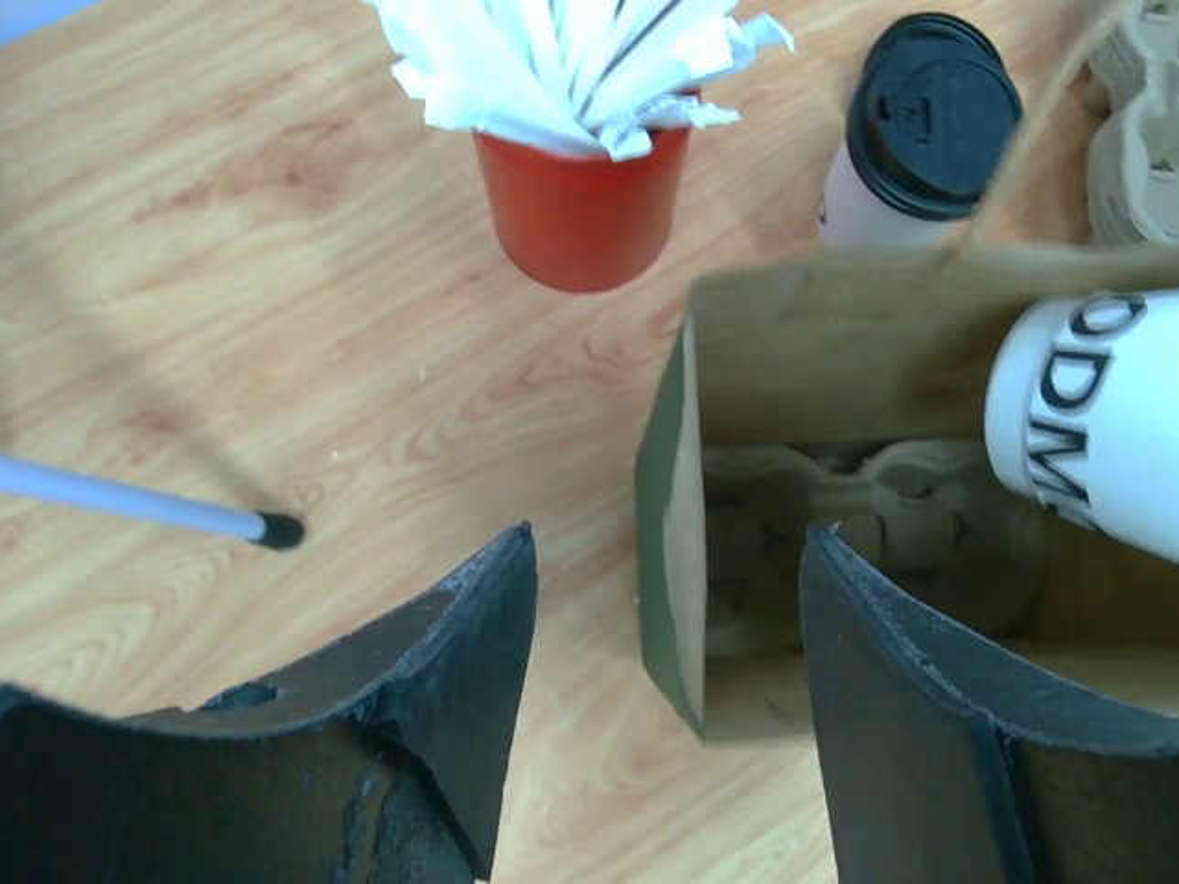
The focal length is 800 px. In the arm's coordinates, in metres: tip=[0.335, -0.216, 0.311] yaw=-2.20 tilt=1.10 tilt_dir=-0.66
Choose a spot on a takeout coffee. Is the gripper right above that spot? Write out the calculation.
Takeout coffee: pixel (934, 102)
Where the gripper would land: (628, 591)
Error right in the image ≈ 0.137 m
Error up in the image ≈ 0.228 m
Image right, in the arm's axes = (cos(yaw), sin(yaw)) = (cos(-2.20), sin(-2.20)) = (-0.589, -0.808)
Image up, in the arm's axes = (-sin(yaw), cos(yaw)) = (0.808, -0.589)
Move = error right × image right + error up × image up = 0.137 × (-0.589, -0.808) + 0.228 × (0.808, -0.589) = (0.104, -0.245) m
New position = tip + move = (0.335, -0.216) + (0.104, -0.245) = (0.439, -0.461) m
Length of the move = √(0.104² + (-0.245)²) = 0.266 m
Lined up (within 0.02 m)? 0.266 ≥ 0.02, so no
